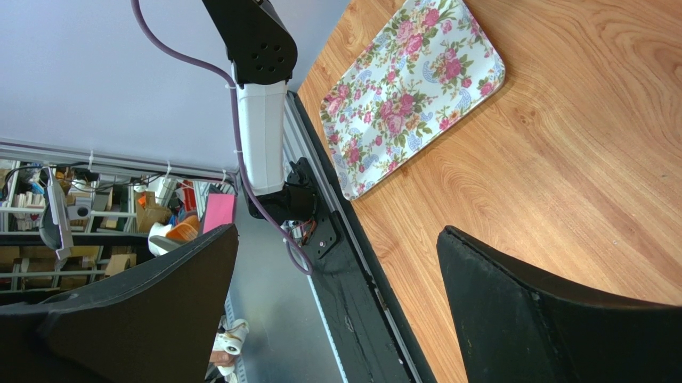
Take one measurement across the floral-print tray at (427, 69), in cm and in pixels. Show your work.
Real size: about 29.7 cm
Opposite edges: (327, 143), (478, 24)
Apparent size = sqrt((478 - 327)^2 + (143 - 24)^2) = 192 px
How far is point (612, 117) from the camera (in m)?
0.307
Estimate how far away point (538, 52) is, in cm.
36.2
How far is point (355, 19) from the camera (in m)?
0.612
